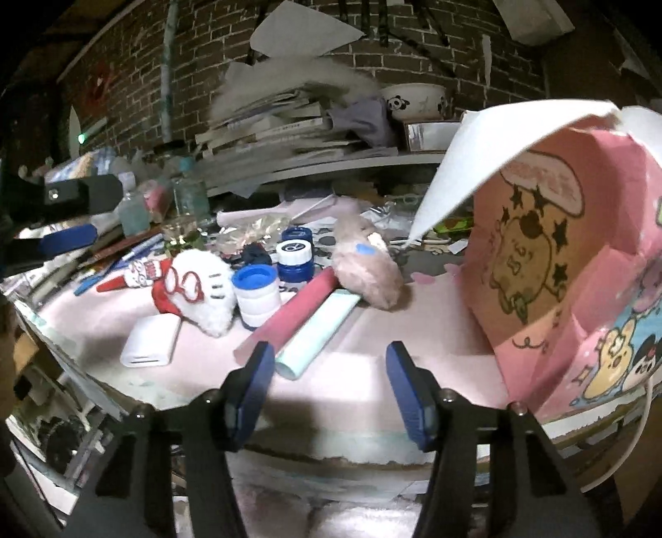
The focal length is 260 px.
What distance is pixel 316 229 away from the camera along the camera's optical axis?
11.98 inches

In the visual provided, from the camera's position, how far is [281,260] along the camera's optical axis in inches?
7.77

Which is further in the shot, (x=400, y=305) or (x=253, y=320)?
(x=400, y=305)

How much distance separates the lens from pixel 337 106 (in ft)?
1.371

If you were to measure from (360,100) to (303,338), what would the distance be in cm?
39.2

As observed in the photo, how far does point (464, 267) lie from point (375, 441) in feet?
0.489

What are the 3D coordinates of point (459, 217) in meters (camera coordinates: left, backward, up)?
(-0.161, -0.283, 0.080)

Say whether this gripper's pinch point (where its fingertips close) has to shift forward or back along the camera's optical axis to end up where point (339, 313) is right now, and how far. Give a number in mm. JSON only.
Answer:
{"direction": "forward", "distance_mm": 28}

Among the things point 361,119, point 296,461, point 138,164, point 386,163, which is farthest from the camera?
point 138,164

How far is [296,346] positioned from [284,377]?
0.060ft

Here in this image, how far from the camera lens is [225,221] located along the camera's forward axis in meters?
0.307

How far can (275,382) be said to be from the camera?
0.123 m

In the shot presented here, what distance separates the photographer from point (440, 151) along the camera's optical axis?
0.955ft

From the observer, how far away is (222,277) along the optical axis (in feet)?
0.465

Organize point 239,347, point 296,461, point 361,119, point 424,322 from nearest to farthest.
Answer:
point 296,461
point 239,347
point 424,322
point 361,119

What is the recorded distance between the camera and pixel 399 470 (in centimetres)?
8.0

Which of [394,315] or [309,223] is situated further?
[309,223]

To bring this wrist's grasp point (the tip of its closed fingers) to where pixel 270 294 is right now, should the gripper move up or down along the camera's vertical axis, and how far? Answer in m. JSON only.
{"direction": "up", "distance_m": 0.028}

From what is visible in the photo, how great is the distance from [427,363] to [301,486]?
92 mm

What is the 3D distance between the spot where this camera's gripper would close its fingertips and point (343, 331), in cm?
2.8

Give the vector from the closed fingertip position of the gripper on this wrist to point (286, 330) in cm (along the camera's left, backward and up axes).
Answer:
(2.7, -1.3, 0.8)

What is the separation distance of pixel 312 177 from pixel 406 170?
0.158 meters

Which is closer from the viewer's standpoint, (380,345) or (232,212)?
(380,345)

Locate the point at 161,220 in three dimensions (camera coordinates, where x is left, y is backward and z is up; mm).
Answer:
(291, -354, 102)

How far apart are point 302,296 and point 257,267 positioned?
35mm

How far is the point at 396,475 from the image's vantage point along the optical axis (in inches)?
3.09

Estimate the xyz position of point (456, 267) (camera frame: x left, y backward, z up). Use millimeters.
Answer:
(-119, -219, 12)
